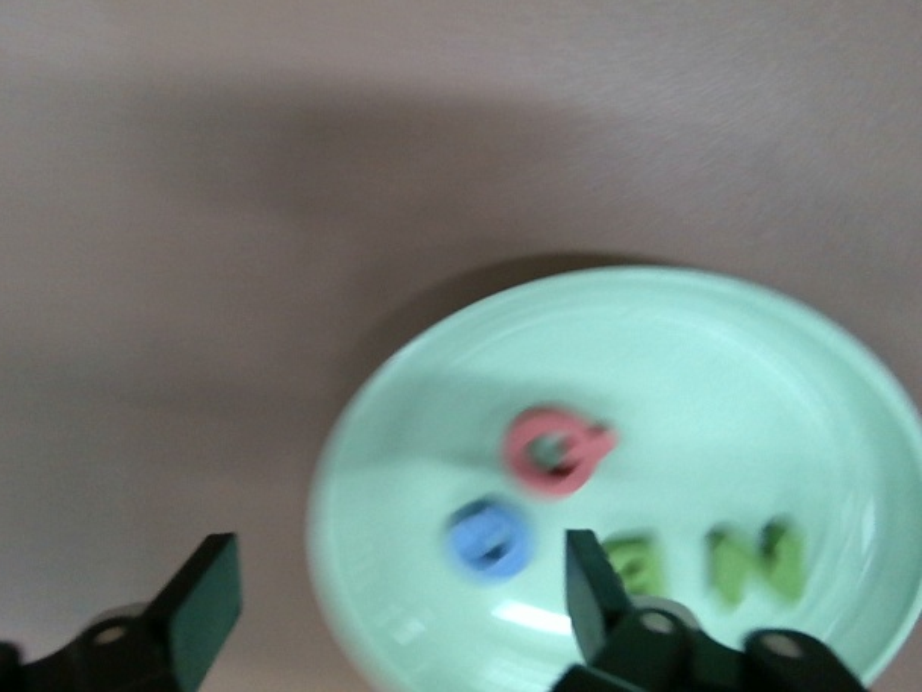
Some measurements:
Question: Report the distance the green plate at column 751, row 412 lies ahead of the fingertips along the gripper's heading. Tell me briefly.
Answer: The green plate at column 751, row 412 is 32 mm ahead.

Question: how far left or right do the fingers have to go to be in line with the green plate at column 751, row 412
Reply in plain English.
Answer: 114 mm right to line up with the green plate at column 751, row 412.

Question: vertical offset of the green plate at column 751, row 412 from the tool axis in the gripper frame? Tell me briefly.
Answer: Approximately 29 mm up.

